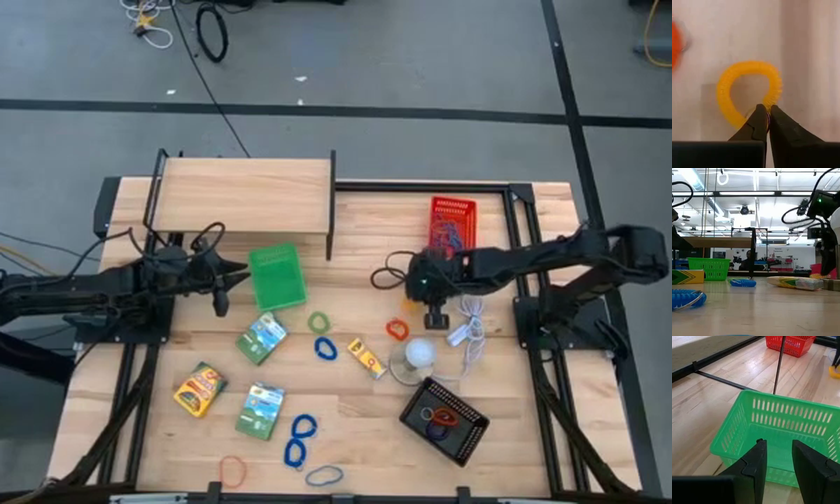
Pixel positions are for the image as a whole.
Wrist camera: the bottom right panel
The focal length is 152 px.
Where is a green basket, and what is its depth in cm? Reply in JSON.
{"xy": [788, 433], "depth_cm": 24.8}
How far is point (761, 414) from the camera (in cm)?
23.8
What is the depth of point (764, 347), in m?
0.541
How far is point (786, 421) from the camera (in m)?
0.238
